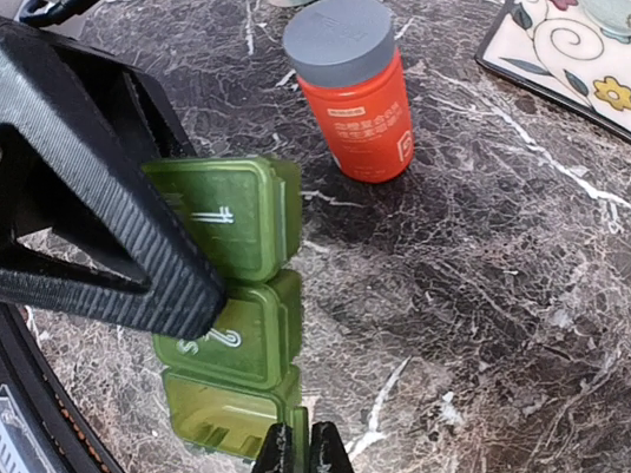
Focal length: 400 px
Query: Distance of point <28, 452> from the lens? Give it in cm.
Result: Approx. 24.4cm
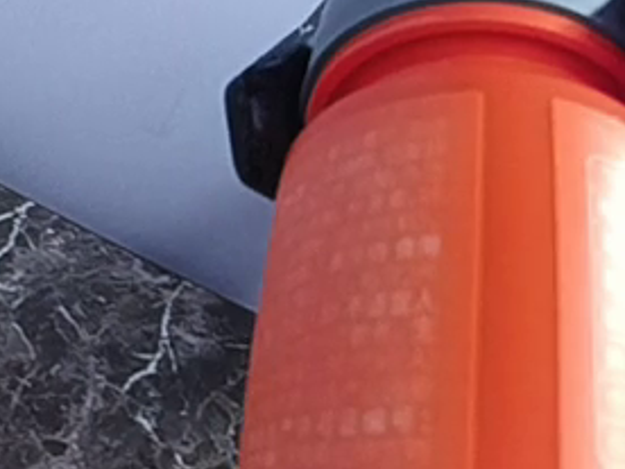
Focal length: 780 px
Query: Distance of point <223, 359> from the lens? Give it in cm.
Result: Approx. 65.4cm
